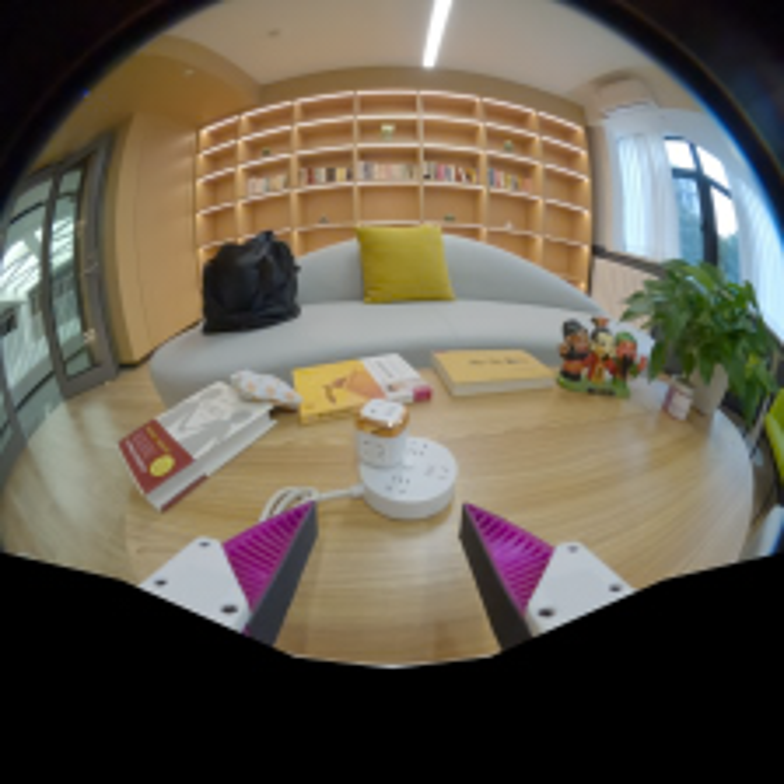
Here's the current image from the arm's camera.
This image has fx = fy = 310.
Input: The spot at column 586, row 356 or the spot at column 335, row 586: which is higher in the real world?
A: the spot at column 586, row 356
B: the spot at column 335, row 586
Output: A: the spot at column 586, row 356
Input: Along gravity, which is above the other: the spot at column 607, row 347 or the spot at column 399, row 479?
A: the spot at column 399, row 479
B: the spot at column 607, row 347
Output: B: the spot at column 607, row 347
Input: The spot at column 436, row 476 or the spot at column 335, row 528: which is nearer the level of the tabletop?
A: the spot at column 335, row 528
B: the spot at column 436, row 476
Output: A: the spot at column 335, row 528
